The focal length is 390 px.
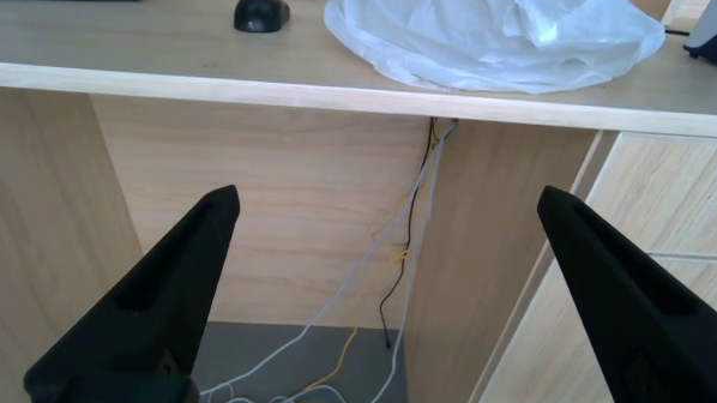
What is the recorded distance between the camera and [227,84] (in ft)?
0.894

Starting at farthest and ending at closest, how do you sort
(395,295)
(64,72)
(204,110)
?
(395,295) > (204,110) > (64,72)

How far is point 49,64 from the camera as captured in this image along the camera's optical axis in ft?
0.905

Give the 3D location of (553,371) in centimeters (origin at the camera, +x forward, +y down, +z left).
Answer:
(50.0, 22.3, -25.5)

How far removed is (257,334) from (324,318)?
0.673 feet

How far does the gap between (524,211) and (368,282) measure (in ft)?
2.213

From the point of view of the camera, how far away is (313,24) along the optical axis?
0.453m

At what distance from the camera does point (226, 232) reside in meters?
0.119

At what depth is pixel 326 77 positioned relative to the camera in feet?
0.972

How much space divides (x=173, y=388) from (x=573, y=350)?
528 millimetres

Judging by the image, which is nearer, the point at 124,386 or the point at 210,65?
the point at 124,386

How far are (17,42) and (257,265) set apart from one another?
80.1 centimetres

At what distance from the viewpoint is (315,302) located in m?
1.135

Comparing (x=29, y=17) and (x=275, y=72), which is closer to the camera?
(x=275, y=72)

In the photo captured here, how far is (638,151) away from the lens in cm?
31.3

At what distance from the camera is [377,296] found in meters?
1.101

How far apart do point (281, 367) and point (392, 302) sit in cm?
36.6

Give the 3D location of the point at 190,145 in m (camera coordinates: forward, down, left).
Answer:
(0.849, -0.121, 0.370)

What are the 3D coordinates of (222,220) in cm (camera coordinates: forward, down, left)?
(11.4, 0.6, 4.1)

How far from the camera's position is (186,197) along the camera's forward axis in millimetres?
933

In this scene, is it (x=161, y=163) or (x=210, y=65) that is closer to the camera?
(x=210, y=65)

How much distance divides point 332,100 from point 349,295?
0.893 meters

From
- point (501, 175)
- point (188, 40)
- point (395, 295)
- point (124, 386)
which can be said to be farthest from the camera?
point (395, 295)
